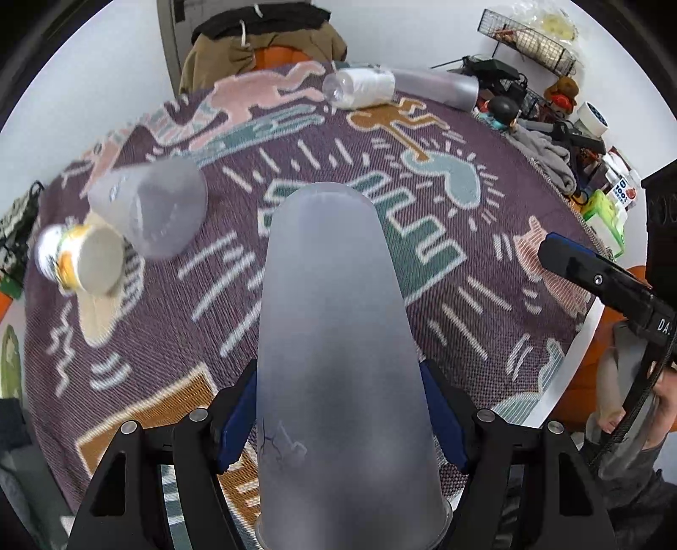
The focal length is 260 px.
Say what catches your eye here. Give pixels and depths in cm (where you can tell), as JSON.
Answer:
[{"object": "white-wrapped bottle", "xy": [360, 87], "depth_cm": 27.4}, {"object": "patterned rug", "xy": [444, 270], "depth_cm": 22.1}, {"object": "yellow-white can", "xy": [80, 262]}, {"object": "tall frosted cup", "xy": [334, 339], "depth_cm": 10.0}, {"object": "long frosted cup", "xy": [436, 87], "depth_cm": 34.2}]

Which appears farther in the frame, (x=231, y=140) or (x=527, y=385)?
(x=231, y=140)

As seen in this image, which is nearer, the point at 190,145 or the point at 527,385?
the point at 527,385

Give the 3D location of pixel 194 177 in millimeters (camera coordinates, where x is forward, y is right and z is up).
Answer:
(178, -123, 97)

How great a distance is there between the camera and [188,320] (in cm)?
17.8

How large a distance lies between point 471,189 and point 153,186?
1.077ft

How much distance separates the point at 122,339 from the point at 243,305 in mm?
121

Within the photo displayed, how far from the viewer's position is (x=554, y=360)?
0.646 ft

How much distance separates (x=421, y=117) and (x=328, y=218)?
345mm

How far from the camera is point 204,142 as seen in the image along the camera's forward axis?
0.872 ft

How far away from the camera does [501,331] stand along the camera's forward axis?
204mm

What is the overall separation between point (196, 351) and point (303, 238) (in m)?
0.120

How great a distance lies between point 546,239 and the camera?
181 millimetres

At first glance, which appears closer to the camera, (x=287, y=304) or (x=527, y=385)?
(x=287, y=304)

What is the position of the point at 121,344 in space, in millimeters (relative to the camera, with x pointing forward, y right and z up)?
(161, -188, -43)

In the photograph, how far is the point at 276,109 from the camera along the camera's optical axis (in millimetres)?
309

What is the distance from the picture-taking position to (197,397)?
15.6cm

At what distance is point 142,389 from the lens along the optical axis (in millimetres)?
150
